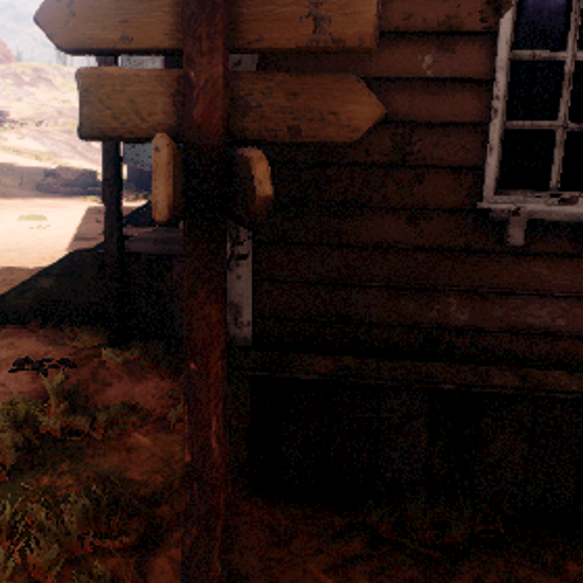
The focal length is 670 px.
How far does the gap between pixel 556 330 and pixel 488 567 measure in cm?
128

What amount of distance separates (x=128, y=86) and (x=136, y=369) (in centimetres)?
403

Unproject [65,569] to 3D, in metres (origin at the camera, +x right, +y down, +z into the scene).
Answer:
(-1.13, 1.39, 3.26)

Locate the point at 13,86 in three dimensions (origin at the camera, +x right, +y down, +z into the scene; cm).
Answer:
(-2099, -1543, 4955)

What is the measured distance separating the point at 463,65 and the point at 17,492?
11.5ft

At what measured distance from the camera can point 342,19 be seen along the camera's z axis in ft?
7.99

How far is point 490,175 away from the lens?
3418mm

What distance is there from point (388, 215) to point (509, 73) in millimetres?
906

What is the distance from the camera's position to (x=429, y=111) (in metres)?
3.42

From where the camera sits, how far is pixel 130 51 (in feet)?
8.57

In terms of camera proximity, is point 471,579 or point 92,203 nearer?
point 471,579

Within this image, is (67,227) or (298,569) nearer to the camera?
(298,569)

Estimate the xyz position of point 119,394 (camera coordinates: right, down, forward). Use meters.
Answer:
(-1.50, 0.90, 5.72)

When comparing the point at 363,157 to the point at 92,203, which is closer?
the point at 363,157

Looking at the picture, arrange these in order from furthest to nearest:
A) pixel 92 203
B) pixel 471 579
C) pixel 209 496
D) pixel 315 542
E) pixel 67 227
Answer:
pixel 92 203, pixel 67 227, pixel 315 542, pixel 471 579, pixel 209 496

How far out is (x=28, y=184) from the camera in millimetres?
26741

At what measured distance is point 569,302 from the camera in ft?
11.7

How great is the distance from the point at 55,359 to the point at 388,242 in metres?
4.23

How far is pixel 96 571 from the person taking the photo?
10.2 ft

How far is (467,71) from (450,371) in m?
1.54

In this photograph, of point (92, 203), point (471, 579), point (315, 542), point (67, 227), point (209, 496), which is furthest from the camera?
point (92, 203)

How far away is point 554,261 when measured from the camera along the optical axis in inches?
139

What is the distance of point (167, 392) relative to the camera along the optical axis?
579 centimetres
